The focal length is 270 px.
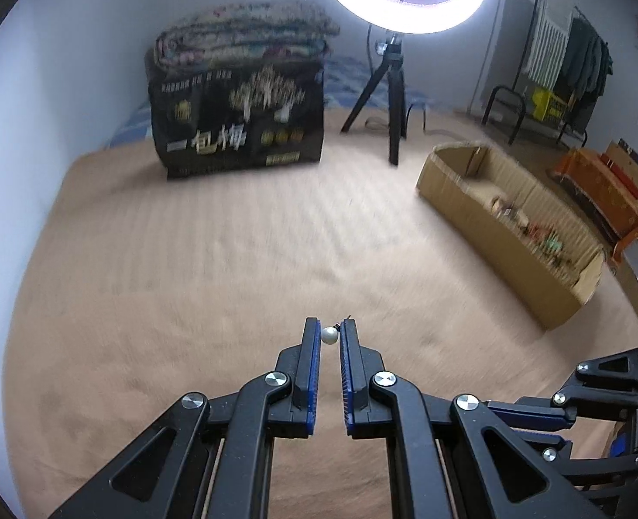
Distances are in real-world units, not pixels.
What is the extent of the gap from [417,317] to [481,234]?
0.426 feet

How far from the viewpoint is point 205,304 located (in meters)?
0.223

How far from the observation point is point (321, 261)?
0.857 ft

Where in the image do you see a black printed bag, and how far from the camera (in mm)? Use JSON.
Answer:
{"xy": [235, 118], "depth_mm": 310}

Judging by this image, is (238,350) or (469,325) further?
(469,325)

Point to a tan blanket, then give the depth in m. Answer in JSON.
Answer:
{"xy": [240, 267], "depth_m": 0.251}

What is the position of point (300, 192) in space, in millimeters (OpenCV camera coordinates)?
(-23, -83, 329)

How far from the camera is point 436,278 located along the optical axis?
0.254 m

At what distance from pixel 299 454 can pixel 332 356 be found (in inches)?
3.25

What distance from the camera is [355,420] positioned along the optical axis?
6.6 centimetres

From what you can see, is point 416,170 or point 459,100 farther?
point 459,100

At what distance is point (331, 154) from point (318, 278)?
235mm

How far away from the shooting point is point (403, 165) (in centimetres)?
39.7

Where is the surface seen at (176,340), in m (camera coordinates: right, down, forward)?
(-0.121, 0.068, 0.198)

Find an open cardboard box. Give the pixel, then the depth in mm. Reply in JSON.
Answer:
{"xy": [458, 192], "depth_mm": 267}

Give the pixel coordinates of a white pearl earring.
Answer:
(329,335)

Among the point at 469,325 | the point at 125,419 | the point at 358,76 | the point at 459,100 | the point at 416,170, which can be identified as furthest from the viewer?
the point at 459,100

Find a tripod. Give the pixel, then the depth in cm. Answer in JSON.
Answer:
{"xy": [392, 96], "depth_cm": 34.8}

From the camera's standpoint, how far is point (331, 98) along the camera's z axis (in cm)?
63.1

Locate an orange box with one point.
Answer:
(606, 188)

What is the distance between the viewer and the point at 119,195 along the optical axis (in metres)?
0.315

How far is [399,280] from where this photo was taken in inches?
9.85

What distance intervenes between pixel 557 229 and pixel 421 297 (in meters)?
0.278
